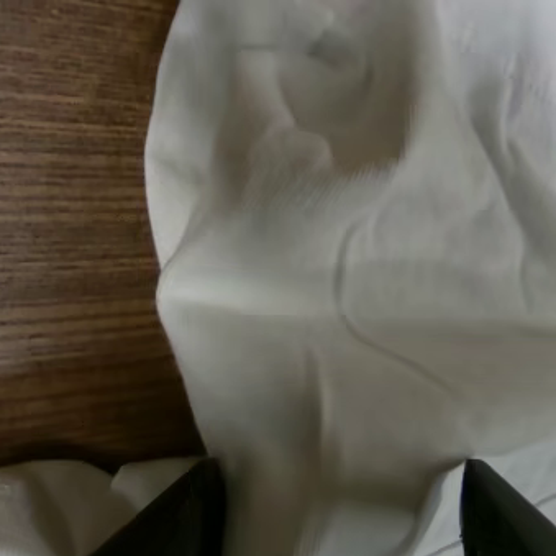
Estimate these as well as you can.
(1) Need to align with the white cloth @ (x=438, y=309): what's my horizontal and vertical correction? Round it. Don't use digits.
Solution: Right by two centimetres, then up by one centimetre.
(2) how far do I still have to push forward to be even with the white cloth @ (x=438, y=309)
Round it. Don't use digits.
Solution: Four centimetres.
